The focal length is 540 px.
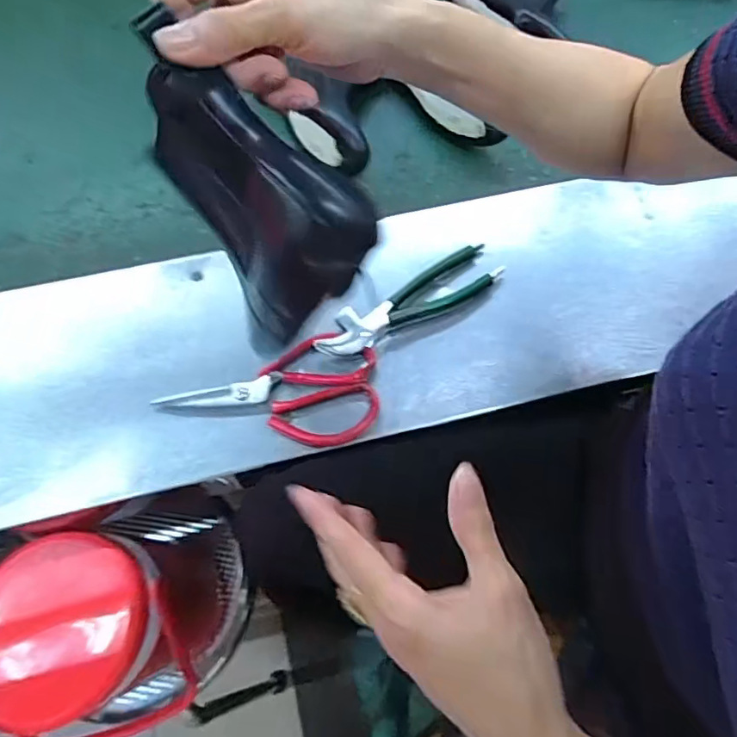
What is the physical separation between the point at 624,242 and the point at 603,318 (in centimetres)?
9.4

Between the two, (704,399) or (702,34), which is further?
(702,34)

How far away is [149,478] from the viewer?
0.502 m

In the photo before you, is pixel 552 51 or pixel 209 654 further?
pixel 209 654

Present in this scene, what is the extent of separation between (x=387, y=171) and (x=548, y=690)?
0.541 m

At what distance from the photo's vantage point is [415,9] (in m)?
0.255

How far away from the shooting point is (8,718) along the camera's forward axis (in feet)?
1.593

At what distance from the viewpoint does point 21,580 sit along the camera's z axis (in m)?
0.511

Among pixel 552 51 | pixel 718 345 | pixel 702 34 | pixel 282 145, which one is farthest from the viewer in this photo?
pixel 702 34

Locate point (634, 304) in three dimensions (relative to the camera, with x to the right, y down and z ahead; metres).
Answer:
(0.271, -0.067, 0.521)

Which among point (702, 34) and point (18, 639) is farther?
point (702, 34)

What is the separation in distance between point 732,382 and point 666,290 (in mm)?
367

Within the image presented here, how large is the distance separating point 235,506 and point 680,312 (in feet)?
1.968

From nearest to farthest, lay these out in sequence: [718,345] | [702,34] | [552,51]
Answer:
[718,345] → [552,51] → [702,34]

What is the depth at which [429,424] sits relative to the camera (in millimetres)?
502

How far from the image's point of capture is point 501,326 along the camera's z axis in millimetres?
527

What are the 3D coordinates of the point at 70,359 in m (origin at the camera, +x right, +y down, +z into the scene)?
(-0.280, -0.015, 0.548)

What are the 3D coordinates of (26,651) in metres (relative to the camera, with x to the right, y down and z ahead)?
(-0.273, 0.223, 0.501)

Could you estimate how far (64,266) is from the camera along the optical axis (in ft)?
2.019

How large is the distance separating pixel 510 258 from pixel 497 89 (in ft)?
0.853

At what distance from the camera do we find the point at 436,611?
26.1 cm

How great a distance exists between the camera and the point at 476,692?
0.253 metres

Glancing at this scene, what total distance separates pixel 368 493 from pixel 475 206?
12.46 inches
